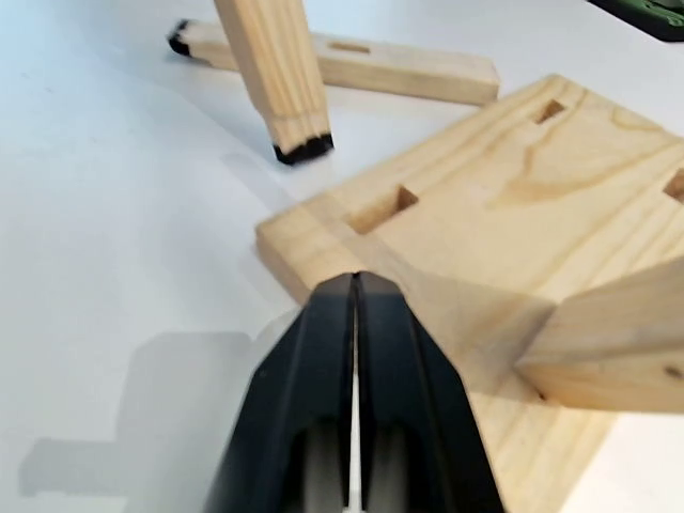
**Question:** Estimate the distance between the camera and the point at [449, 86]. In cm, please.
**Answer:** From the lens, the point at [449, 86] is about 22.8cm away.

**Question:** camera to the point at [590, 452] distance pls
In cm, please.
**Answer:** The z-distance from the camera to the point at [590, 452] is 10.3cm.

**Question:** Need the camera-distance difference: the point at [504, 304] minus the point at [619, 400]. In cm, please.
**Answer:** The point at [504, 304] is farther from the camera than the point at [619, 400] by 3.5cm.

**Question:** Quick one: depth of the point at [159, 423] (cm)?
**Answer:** The camera sees the point at [159, 423] at a depth of 10.8cm.

